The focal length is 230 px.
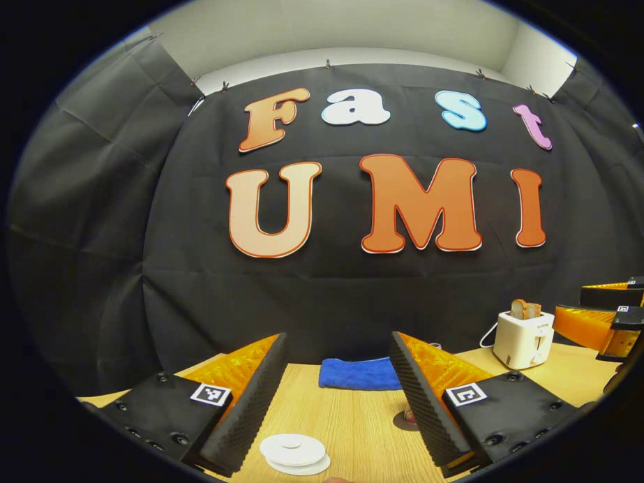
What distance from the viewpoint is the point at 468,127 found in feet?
1.826

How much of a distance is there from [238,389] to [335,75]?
105.1 centimetres

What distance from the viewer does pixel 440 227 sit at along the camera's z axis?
542 millimetres

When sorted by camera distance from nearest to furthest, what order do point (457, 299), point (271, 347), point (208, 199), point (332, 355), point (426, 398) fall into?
point (426, 398) → point (271, 347) → point (457, 299) → point (332, 355) → point (208, 199)

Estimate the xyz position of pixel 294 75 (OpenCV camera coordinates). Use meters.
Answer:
(-0.136, -0.825, 0.716)

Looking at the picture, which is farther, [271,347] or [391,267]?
[391,267]

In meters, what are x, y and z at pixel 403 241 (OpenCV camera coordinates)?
(0.215, 0.001, 0.561)

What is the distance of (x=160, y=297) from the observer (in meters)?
0.599

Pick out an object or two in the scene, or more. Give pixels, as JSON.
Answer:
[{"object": "white teacup lid", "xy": [294, 451]}]

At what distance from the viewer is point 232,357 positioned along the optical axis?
10.5 centimetres

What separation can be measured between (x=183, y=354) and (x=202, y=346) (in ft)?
0.319

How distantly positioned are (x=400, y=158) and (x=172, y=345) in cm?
104.2

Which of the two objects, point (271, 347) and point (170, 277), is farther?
point (170, 277)

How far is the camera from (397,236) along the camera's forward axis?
1.859ft

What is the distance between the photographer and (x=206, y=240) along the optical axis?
0.667 metres

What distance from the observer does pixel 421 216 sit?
55.3cm

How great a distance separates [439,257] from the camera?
1.795 feet

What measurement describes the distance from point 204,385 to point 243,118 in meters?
0.937
